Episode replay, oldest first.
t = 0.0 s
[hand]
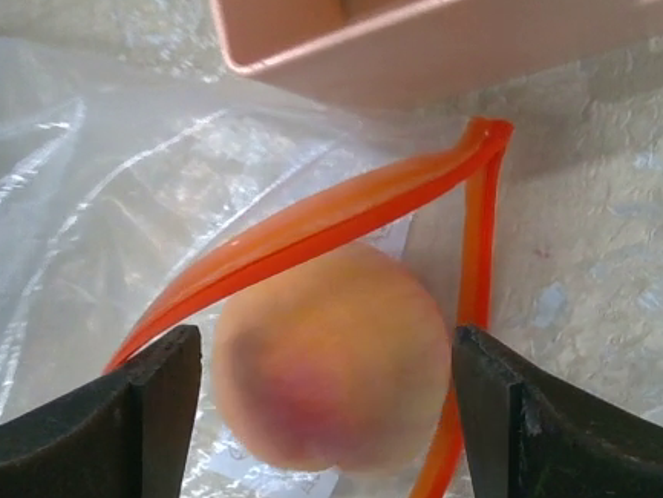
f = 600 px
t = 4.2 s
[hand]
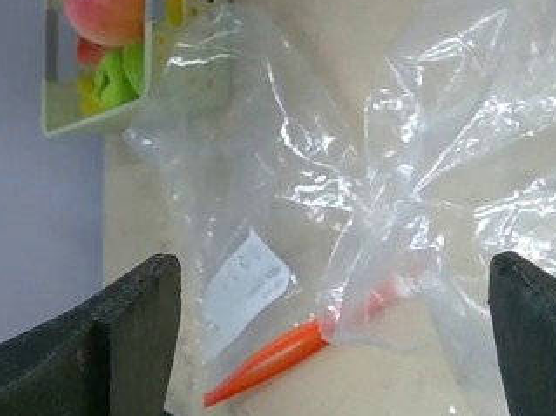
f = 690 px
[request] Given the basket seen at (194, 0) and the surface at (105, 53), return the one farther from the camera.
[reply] surface at (105, 53)
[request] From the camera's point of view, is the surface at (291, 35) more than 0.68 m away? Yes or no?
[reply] No.
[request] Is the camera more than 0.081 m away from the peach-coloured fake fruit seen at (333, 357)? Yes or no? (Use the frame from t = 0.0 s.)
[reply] Yes.
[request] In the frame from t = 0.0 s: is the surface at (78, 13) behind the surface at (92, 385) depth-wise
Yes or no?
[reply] Yes.
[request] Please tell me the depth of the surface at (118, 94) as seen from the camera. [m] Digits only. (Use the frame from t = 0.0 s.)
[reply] 0.244
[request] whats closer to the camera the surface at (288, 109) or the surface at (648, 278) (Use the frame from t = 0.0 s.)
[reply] surface at (648, 278)
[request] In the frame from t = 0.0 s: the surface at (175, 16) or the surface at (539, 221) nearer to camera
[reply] surface at (539, 221)
